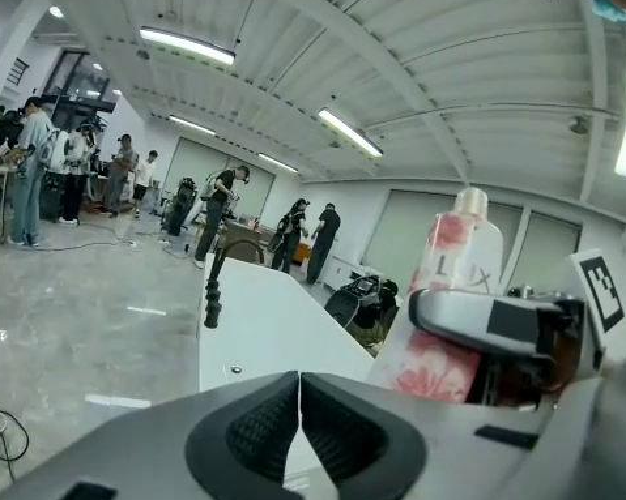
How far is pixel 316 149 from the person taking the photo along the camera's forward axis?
15.104 ft

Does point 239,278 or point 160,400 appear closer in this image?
point 160,400

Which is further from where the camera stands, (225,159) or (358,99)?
(225,159)

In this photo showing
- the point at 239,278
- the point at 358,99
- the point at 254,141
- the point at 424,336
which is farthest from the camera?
the point at 254,141

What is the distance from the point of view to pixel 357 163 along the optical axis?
156.69 inches

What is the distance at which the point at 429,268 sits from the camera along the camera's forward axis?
14.2 centimetres

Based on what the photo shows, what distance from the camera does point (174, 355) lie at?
0.976 metres

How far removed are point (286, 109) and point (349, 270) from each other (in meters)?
3.149

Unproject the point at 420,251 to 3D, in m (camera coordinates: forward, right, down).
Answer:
(3.322, 1.907, -0.008)

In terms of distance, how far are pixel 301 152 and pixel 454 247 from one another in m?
5.552

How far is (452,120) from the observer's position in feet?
6.640

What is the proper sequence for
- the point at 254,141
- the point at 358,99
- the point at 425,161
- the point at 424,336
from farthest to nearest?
1. the point at 254,141
2. the point at 425,161
3. the point at 358,99
4. the point at 424,336

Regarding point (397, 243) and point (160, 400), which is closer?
point (160, 400)

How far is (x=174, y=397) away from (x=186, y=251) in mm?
2851

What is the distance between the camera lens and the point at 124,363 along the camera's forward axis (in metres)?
0.718

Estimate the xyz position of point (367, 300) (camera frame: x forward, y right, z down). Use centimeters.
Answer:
(162.6, 47.5, 43.0)

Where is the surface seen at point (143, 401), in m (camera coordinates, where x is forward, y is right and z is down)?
(0.588, -0.824, 0.717)

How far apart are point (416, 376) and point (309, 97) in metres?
3.594

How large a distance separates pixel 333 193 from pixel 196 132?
4.134 meters

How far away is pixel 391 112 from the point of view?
7.988ft

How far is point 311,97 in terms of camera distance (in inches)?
106.43

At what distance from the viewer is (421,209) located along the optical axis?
353.0cm

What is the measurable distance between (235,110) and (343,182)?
3189 mm
